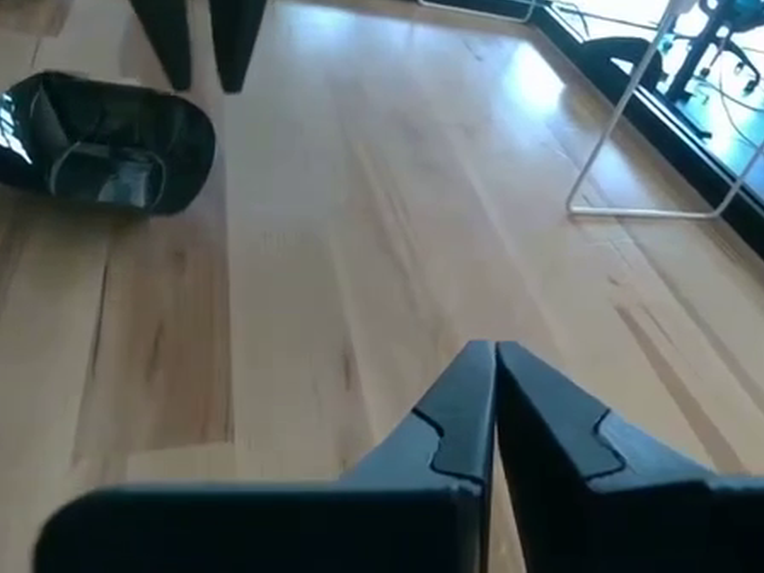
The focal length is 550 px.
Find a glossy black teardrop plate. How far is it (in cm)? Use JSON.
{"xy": [86, 140], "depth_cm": 21.1}
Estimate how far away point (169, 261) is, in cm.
21.8
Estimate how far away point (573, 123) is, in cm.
43.2
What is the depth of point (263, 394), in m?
0.187
